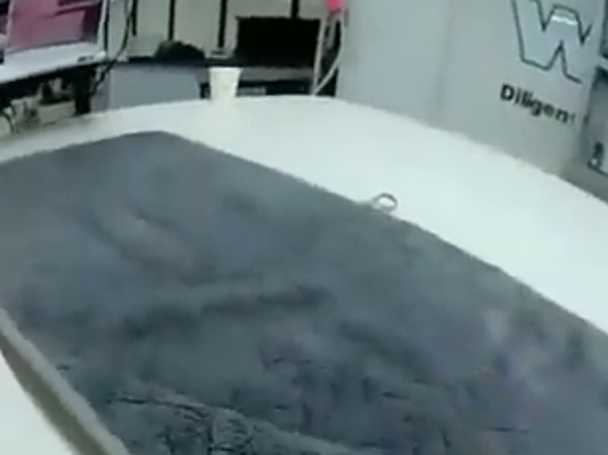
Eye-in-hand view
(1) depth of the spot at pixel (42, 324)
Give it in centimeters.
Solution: 19.8
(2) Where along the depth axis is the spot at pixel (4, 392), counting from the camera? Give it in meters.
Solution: 0.153
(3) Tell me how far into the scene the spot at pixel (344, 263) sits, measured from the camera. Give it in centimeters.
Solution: 30.3
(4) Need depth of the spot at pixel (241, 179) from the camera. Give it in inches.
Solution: 17.2
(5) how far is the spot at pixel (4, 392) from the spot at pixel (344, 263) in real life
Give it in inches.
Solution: 9.2
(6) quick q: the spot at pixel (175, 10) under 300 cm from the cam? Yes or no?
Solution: No
